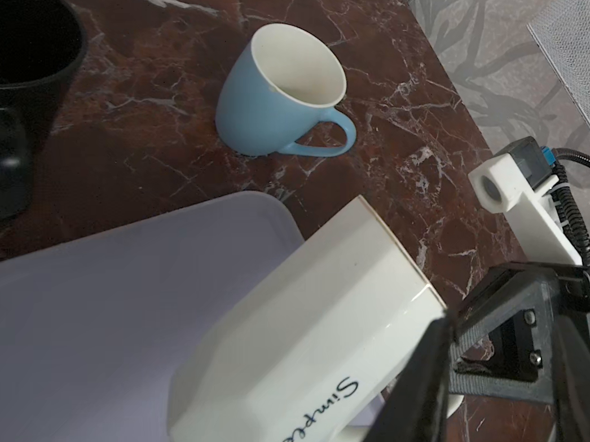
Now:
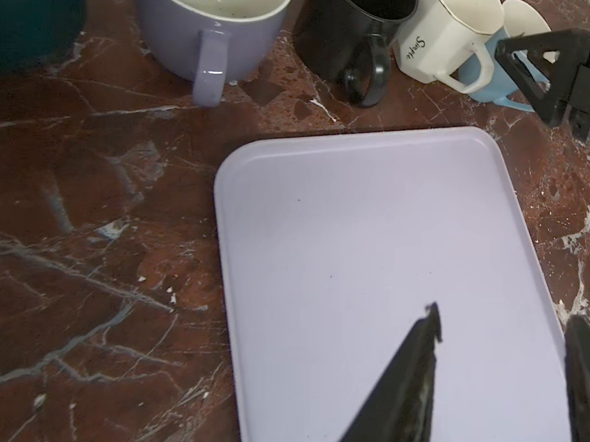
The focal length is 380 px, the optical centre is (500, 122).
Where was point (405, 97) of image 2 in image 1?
[117, 174]
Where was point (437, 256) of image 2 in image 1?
hidden
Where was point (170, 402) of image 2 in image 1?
out of view
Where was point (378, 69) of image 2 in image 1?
out of view
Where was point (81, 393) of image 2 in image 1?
out of view
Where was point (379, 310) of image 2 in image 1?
out of view
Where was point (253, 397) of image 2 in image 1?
out of view
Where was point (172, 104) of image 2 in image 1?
out of view
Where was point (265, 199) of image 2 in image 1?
out of view
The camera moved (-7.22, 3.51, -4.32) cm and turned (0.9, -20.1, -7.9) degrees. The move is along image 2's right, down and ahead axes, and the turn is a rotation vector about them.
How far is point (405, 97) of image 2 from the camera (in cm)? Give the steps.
In image 1: (117, 174)
Lens distortion: small
Without the rotation = (117, 174) rotated by (-0.9, 20.1, 7.9) degrees = (319, 134)
Shift in x = 319 - 405 = -86 px
Pixels from centre = 319 - 500 = -181 px
Depth = (focal length · move right - pixels from centre · move ahead) / shift = (380 · (-7.22) - (-181) · (-4.32)) / (-86) = (-2743.6 - 781.92) / (-86) = -3525.52 / (-86) = 41.0 cm
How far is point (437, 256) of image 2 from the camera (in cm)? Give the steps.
In image 1: hidden, so can't triangulate
Depth by eye ≈ 35.0 cm
